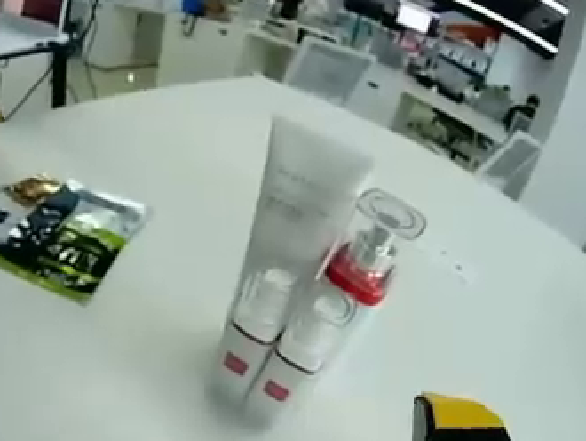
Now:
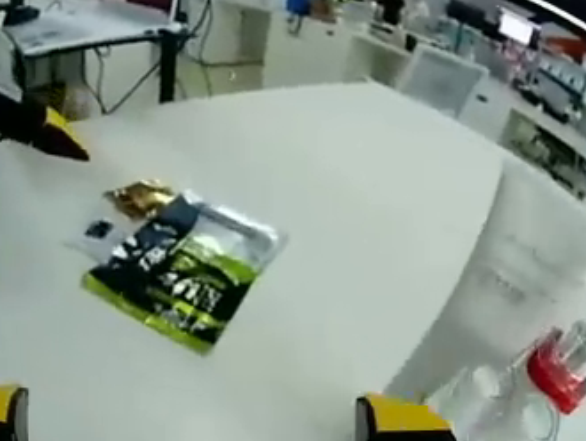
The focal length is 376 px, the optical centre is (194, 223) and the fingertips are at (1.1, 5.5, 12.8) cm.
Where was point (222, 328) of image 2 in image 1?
[98, 283]
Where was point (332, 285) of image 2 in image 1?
[193, 246]
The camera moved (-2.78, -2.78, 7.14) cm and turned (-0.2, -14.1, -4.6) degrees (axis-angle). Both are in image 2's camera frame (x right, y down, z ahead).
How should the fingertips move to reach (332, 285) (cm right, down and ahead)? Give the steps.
Match in image 1: (193, 246)
Lens distortion: too large to triangulate
Depth by eye ≈ 30.9 cm
Right of the camera ≈ 12.0 cm
Down from the camera ≈ 5.4 cm
Offset = (right, down, depth) − fingertips = (12.0, 5.4, 30.9) − (1.1, 5.5, 12.8) = (10.9, -0.1, 18.1) cm
Would the fingertips close on that exact spot? no
